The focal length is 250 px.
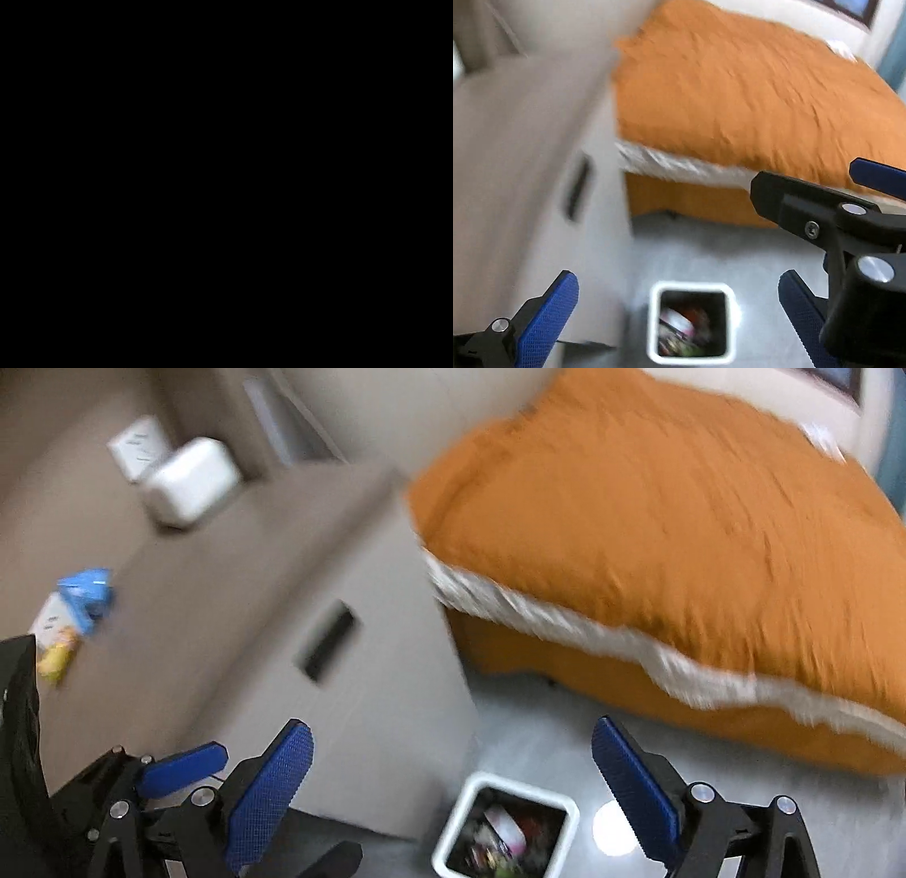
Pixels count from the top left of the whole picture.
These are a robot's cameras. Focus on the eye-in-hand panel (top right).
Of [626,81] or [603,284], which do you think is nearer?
[603,284]

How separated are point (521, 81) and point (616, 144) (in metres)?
0.221

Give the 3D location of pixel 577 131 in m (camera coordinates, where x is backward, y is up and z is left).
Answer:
(-0.216, 0.050, 0.095)

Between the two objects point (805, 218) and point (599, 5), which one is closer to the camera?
point (805, 218)

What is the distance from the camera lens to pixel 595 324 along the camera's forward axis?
375mm

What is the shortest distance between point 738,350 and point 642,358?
14.03 inches

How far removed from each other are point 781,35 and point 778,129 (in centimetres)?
123.8

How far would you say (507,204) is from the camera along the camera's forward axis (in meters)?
0.130

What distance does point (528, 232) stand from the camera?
0.448 feet

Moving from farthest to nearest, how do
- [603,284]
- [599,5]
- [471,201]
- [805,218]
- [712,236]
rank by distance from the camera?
[712,236] > [599,5] > [603,284] > [471,201] > [805,218]

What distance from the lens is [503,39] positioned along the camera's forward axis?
383mm

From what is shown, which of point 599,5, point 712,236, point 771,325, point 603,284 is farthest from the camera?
point 712,236

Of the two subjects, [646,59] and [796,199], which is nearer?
[796,199]

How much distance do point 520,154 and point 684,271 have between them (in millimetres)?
868

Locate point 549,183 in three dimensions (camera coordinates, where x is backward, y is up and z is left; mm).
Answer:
(-154, 2, 89)

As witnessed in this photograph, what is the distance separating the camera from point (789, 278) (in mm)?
100

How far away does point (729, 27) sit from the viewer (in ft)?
4.056

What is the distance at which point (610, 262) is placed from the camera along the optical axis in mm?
480

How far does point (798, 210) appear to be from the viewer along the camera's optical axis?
81mm

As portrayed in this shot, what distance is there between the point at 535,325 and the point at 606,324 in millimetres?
481

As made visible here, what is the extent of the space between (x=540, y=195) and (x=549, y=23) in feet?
1.726

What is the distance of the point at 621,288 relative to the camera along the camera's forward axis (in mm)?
608

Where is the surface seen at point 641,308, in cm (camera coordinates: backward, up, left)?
(-82.4, -45.7, 13.9)
